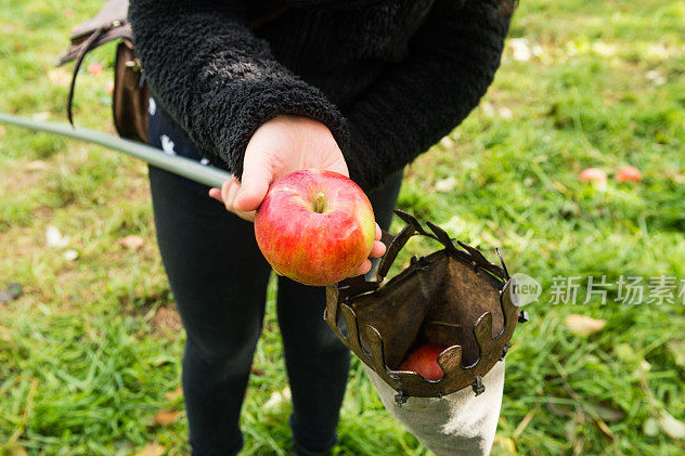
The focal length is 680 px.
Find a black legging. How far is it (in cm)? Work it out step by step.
Pixel: (236, 314)
Edge pixels: (155, 116), (308, 451)
Apparent size = sqrt((308 - 155)**2 + (451 - 116)**2) = 368 px
Real size ~ 48.4 cm
Depth = focal length * real size / apparent size = 680 * 48.4 / 368 = 89.4 cm
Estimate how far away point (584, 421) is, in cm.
131.6
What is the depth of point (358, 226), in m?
0.646
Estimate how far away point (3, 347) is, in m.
1.451
